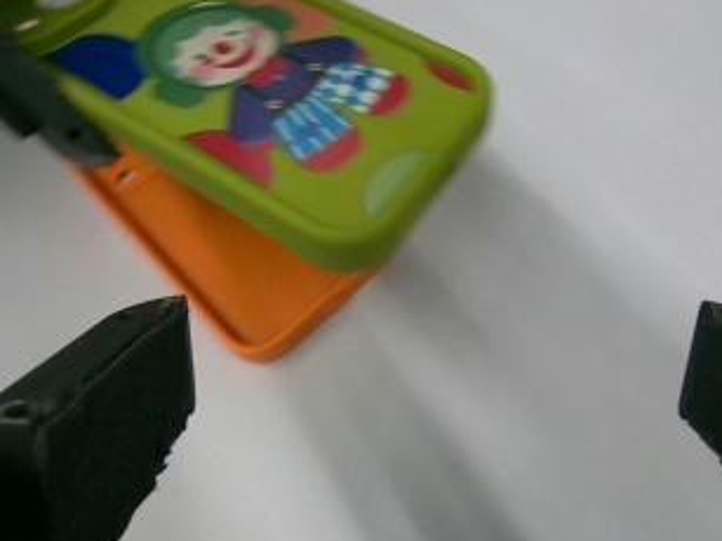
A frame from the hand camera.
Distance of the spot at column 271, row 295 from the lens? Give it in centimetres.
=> Somewhere near 19.3 cm.
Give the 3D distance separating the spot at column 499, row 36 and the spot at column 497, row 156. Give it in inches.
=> Straight line: 3.1 in.
